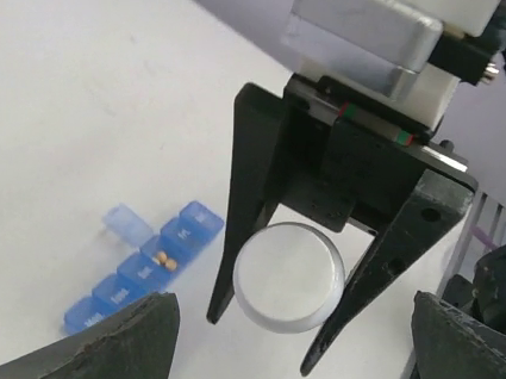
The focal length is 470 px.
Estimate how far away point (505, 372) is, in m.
0.082
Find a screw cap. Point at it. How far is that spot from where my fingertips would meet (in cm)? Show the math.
Where the fingertips would meet: pixel (292, 302), depth ~ 14.9 cm
Screw cap: pixel (289, 275), depth ~ 19.2 cm
Ahead = object depth - fingertip depth = 19.2 - 14.9 = 4.3 cm
Right of the fingertips ~ -0.1 cm
Down from the fingertips ~ -0.6 cm
Distance = sqrt(ahead**2 + right**2 + down**2) = sqrt(4.3**2 + (-0.1)**2 + (-0.6)**2) = 4.3 cm
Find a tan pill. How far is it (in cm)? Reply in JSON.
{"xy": [163, 262], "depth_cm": 42.2}
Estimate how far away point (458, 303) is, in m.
0.541
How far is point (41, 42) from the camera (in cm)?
53.7
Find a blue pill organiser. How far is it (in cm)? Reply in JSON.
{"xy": [137, 274], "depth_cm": 39.0}
